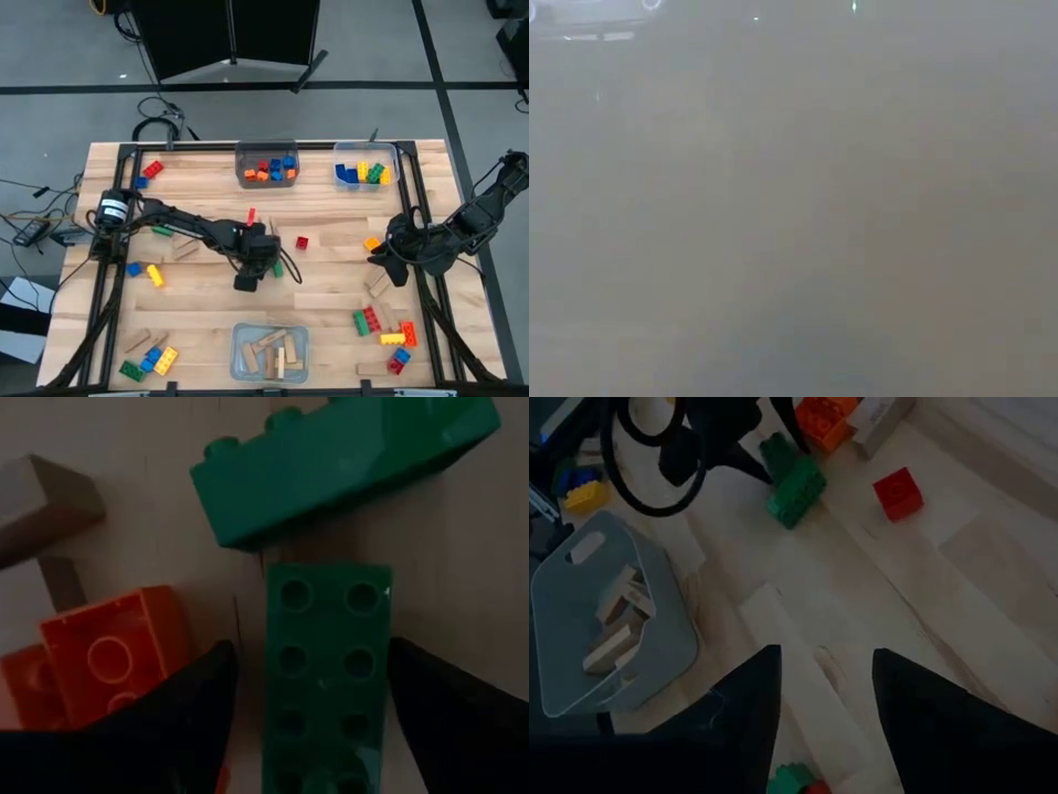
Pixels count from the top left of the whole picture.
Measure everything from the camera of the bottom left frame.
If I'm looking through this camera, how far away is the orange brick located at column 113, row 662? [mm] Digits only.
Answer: 96
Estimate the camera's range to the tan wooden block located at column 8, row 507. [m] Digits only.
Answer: 0.096
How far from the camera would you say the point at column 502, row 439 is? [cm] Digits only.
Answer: 9.3
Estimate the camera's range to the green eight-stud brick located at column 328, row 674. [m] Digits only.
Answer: 0.086
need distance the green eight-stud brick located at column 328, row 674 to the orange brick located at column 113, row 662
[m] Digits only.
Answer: 0.056
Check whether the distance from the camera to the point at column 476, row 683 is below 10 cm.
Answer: Yes
